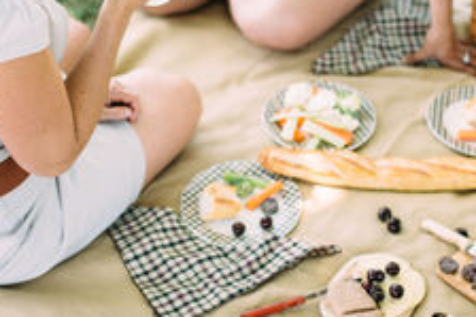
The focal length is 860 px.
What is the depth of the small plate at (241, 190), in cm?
252.5
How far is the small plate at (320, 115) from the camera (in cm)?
284.2
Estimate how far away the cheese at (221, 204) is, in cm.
251.2
